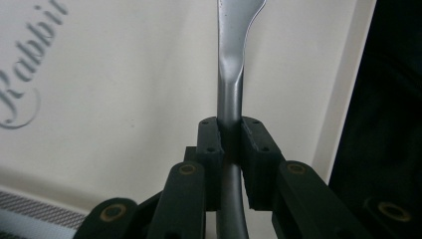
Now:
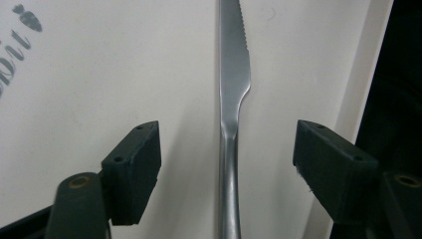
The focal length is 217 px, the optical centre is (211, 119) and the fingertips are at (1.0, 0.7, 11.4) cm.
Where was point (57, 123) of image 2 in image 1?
[95, 82]
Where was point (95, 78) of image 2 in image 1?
[126, 42]
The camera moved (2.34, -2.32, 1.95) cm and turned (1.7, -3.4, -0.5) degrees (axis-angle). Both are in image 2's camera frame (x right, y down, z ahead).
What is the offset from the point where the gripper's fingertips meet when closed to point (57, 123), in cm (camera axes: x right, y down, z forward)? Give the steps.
In image 1: (95, 82)
Lens distortion: small
With the camera's turn undone = (95, 82) rotated by (-1.7, 3.4, 0.5) degrees = (112, 89)
Parallax in x = 112 − 57 = 55 px
Pixels from centre = 112 − 211 = -99 px
Depth = (focal length × move right − pixels from centre × move ahead) / parallax = (217 × 2.34 − (-99) × 1.95) / 55 = (507.78 − (-193.05)) / 55 = 700.83 / 55 = 12.7 cm
Right of the camera = (x − centre x) × depth / focal length = (57 − 211) × 12.7 / 217 = -9.0 cm
Down from the camera = (y − centre y) × depth / focal length = (123 − 119) × 12.7 / 217 = 0.2 cm
Offset = (right, down, depth) − fingertips = (-9.0, 0.2, 12.7) − (1.0, 0.7, 11.4) = (-10.0, -0.5, 1.3) cm
Would closing now pinch that exact spot? no
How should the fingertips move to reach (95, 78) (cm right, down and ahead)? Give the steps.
In image 1: (126, 42)
Lens distortion: small
With the camera's turn undone = (126, 42) rotated by (-1.7, 3.4, 0.5) degrees = (142, 50)
Parallax in x = 142 − 95 = 47 px
Pixels from centre = 142 − 211 = -69 px
Depth = (focal length × move right − pixels from centre × move ahead) / parallax = (217 × 2.34 − (-69) × 1.95) / 47 = (507.78 − (-134.55)) / 47 = 642.33 / 47 = 13.7 cm
Right of the camera = (x − centre x) × depth / focal length = (95 − 211) × 13.7 / 217 = -7.3 cm
Down from the camera = (y − centre y) × depth / focal length = (78 − 119) × 13.7 / 217 = -2.6 cm
Offset = (right, down, depth) − fingertips = (-7.3, -2.6, 13.7) − (1.0, 0.7, 11.4) = (-8.3, -3.3, 2.3) cm
Would closing now pinch that exact spot? no
